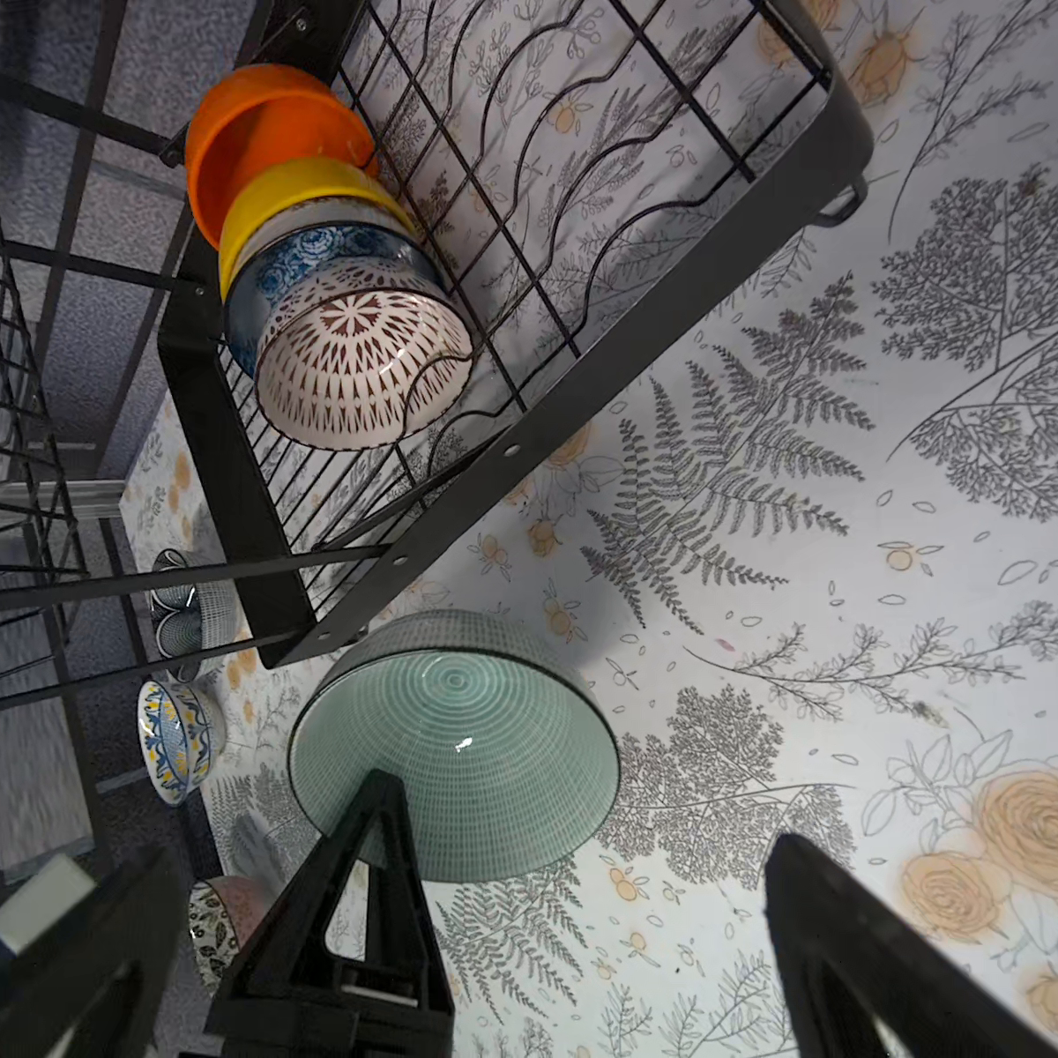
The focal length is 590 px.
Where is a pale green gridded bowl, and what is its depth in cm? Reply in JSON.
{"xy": [452, 703], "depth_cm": 24.9}
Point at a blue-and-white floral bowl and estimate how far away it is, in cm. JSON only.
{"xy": [323, 244], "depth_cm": 27.0}
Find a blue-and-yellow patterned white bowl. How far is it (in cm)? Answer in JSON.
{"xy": [199, 725], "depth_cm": 58.3}
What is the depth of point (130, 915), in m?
0.083
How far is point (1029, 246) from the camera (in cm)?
19.0
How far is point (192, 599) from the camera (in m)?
0.578
